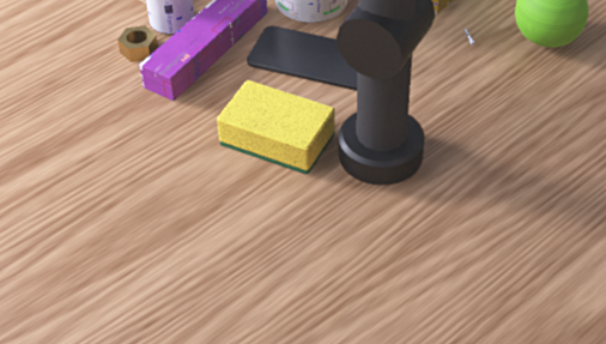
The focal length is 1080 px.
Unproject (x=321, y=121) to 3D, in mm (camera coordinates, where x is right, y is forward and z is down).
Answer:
(19, 1113, -52)

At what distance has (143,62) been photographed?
119.0 centimetres

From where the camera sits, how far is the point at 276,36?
4.127 feet

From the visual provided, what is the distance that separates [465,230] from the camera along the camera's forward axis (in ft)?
3.47

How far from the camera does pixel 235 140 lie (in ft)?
3.71

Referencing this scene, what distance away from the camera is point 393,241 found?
1.05m

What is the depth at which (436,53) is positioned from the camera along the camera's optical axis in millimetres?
1244

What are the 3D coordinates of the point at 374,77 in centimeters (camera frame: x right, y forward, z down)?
(6.7, 100.3, -8.8)

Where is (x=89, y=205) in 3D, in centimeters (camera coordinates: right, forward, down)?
(-21.5, 109.3, 3.4)

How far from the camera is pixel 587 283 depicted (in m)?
1.01

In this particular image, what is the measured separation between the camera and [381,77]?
999 mm

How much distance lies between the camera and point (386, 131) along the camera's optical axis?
106.8 centimetres
